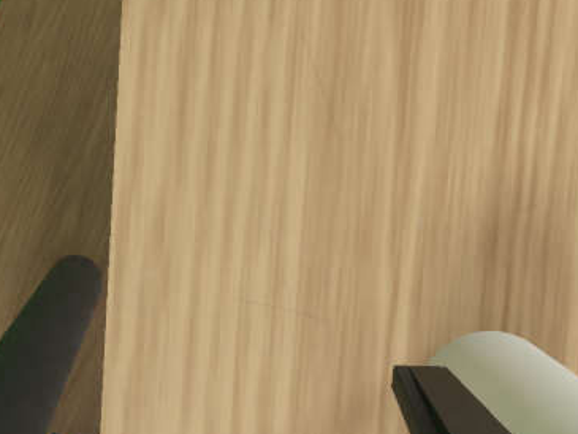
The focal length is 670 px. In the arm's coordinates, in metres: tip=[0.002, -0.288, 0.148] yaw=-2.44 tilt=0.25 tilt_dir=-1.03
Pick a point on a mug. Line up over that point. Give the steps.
Mug: at (577, 431)
Where the gripper would land: (168, 208)
Offset right in the picture ≈ 0.131 m
Offset up in the picture ≈ -0.059 m
Picture right, in the arm's axes = (cos(yaw), sin(yaw)) = (cos(-2.44), sin(-2.44)) = (-0.764, -0.645)
Picture up, in the arm's axes = (-sin(yaw), cos(yaw)) = (0.645, -0.764)
Move = offset right × picture right + offset up × picture up = 0.131 × (-0.764, -0.645) + (-0.059) × (0.645, -0.764) = (-0.138, -0.039) m
New position = tip + move = (0.002, -0.288) + (-0.138, -0.039) = (-0.136, -0.327) m
Length of the move = √((-0.138)² + (-0.039)²) = 0.143 m
Already lined up (within 0.02 m)? 0.143 ≥ 0.02, so no
